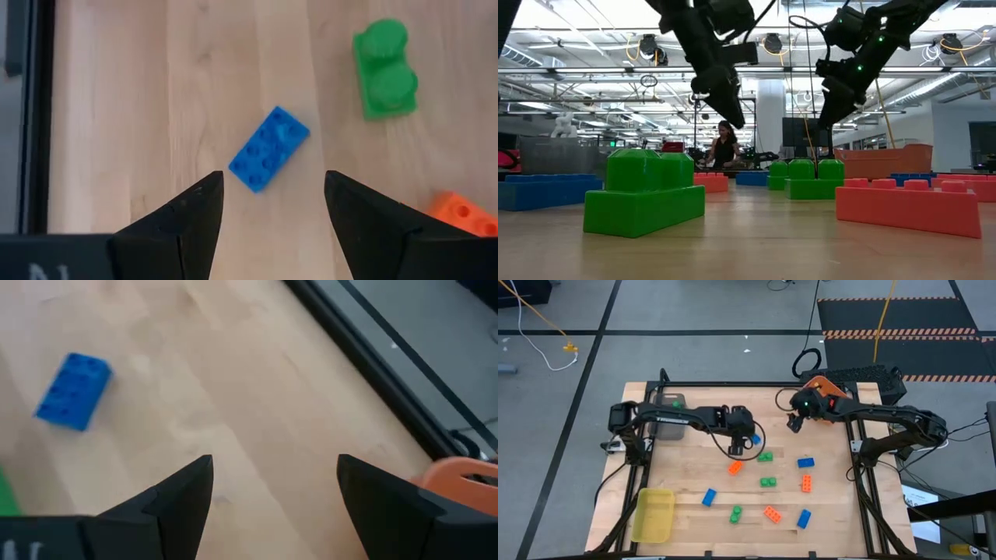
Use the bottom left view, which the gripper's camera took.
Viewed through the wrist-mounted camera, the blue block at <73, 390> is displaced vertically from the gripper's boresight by 9 millimetres up.
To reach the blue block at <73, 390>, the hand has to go left.
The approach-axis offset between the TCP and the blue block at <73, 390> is 103 millimetres.
